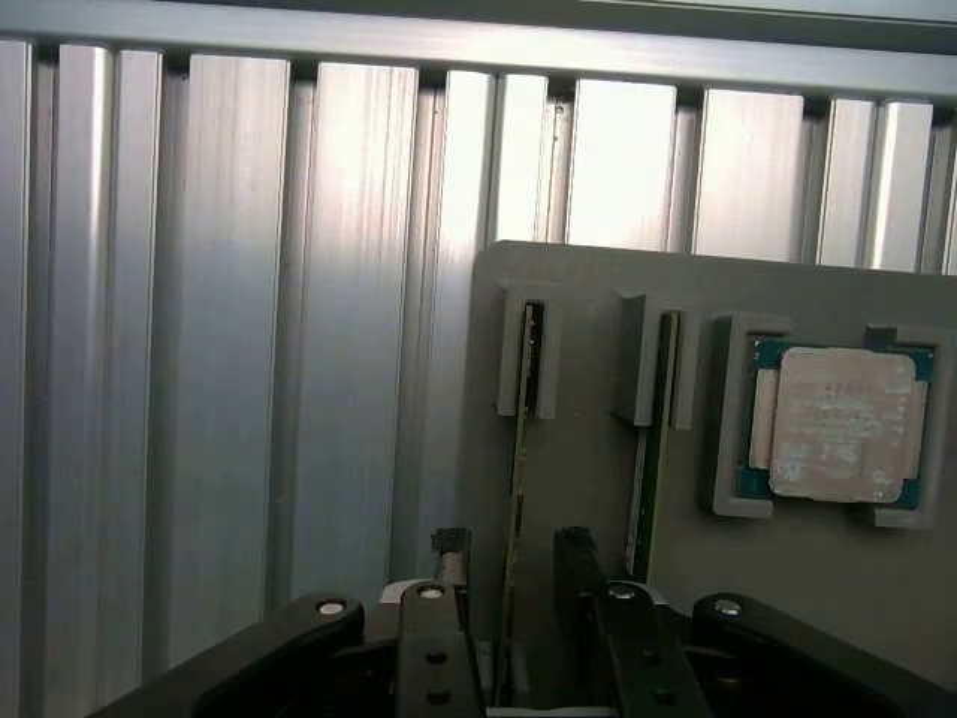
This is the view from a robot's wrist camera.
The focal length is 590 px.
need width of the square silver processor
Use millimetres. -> 38 mm
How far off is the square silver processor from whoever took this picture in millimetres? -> 164 mm
